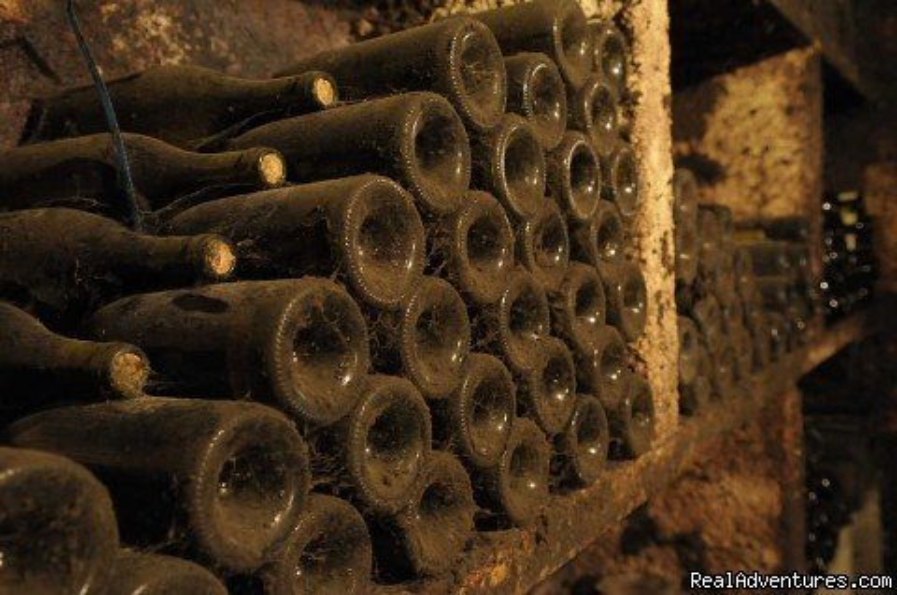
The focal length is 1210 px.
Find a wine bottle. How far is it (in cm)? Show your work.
Location: (180, 105)
Opposite edges: (30, 116), (333, 90)
Apparent size = √((333 − 30)² + (116 − 90)²) = 304 px
Real size ≈ 23.0 cm
Distance from the camera = focal length × real size / apparent size = 1210 × 23.0 / 304 = 91.5 cm
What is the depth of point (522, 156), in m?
0.962
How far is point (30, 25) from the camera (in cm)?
97.9
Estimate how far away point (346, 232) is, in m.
0.751
